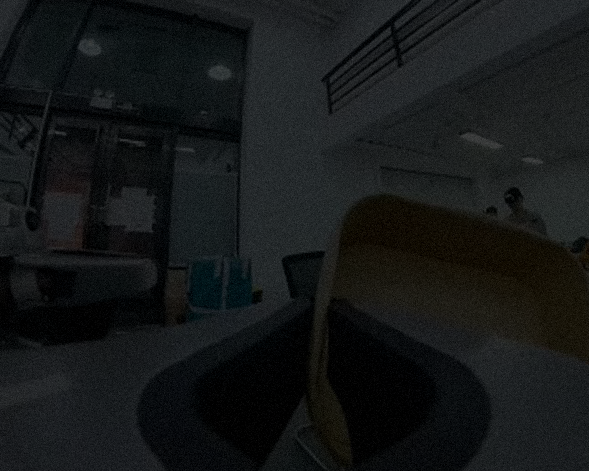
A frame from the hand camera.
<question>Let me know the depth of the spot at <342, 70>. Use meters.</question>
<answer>3.62</answer>
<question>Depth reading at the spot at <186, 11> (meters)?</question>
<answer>3.28</answer>
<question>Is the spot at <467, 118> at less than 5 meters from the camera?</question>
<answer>yes</answer>
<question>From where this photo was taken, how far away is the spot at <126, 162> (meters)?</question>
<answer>3.15</answer>
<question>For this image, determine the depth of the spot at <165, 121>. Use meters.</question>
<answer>3.27</answer>
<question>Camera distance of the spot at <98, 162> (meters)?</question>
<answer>3.00</answer>
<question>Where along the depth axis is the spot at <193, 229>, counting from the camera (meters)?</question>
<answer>3.56</answer>
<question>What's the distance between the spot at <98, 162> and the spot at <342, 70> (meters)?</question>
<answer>3.60</answer>
